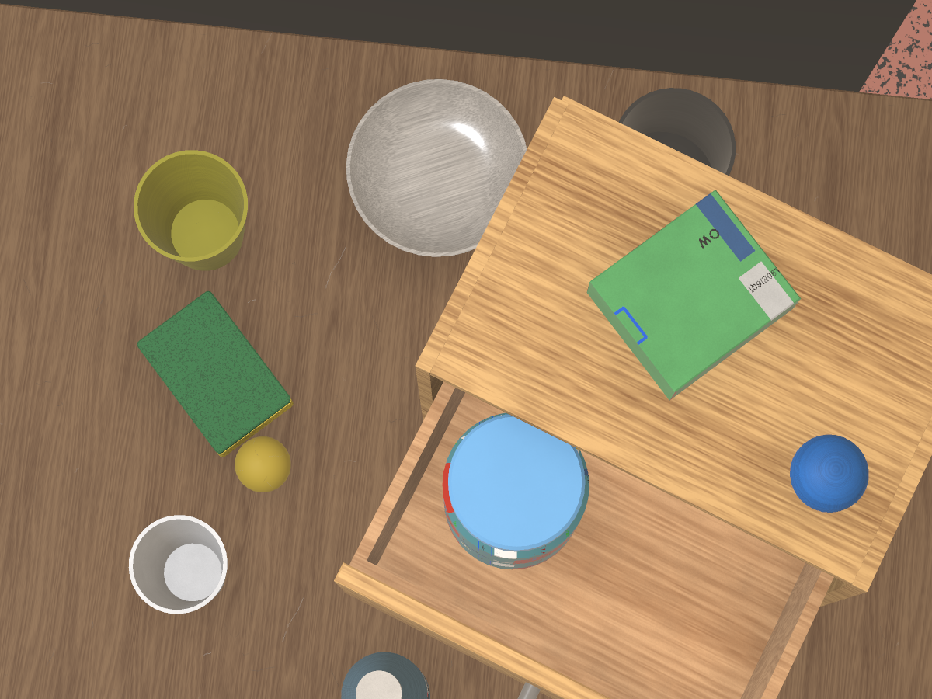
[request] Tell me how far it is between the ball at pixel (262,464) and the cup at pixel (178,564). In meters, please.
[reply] 0.11 m.
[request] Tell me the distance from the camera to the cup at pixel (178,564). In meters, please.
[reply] 1.64 m.
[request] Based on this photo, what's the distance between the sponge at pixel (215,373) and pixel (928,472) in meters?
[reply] 0.56 m.
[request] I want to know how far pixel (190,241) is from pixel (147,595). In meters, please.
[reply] 0.29 m.
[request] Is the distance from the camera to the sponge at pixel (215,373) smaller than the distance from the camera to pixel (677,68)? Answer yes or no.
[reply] Yes.
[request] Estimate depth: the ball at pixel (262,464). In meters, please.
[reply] 1.61 m.
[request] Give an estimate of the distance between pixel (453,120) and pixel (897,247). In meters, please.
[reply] 0.36 m.
